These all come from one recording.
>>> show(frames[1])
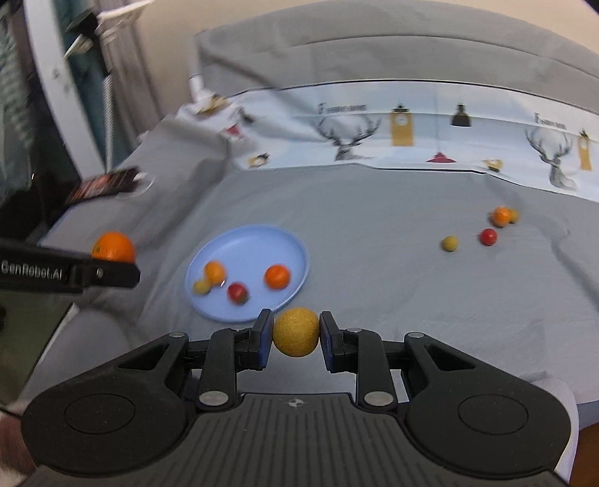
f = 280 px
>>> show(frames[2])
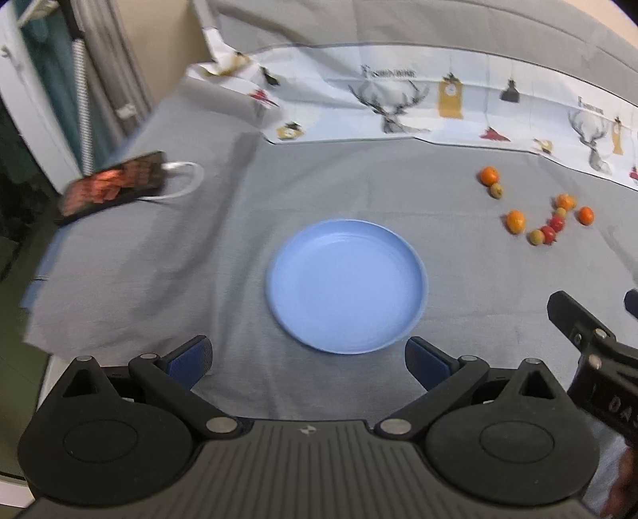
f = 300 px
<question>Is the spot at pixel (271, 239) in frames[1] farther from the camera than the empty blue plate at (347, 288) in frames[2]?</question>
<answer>yes</answer>
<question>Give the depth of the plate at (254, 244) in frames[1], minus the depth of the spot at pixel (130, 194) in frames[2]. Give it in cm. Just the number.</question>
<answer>19.9</answer>
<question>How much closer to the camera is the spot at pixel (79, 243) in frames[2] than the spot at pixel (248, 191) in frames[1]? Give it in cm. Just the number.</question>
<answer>37.2</answer>
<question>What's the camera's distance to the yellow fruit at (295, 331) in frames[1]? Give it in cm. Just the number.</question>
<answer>12.5</answer>
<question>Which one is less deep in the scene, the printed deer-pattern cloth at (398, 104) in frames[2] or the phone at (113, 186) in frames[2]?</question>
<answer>phone</answer>
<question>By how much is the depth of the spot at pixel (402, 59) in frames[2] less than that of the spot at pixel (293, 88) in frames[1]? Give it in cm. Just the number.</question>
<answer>13.5</answer>
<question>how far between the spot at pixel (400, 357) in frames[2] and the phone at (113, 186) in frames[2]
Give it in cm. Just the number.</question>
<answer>39.1</answer>
